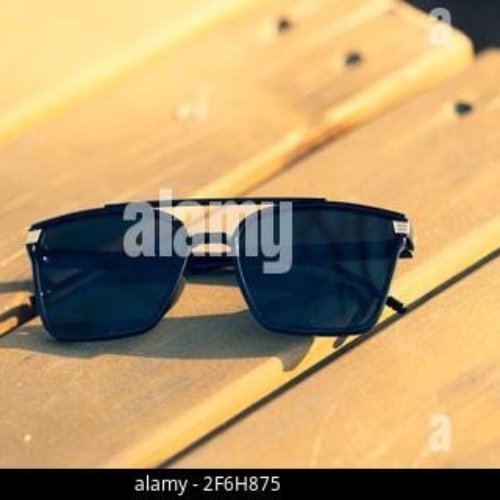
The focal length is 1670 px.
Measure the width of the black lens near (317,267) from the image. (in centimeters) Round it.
6 centimeters, roughly.
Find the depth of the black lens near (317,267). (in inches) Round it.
About 24 inches.
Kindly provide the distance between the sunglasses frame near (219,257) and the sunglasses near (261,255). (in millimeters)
Roughly 17 millimeters in a straight line.
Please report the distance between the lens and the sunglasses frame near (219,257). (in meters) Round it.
Estimated at 0.64 meters.
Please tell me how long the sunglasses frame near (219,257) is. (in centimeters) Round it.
It measures roughly 15 centimeters.
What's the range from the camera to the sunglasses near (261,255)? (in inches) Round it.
The depth is 25 inches.
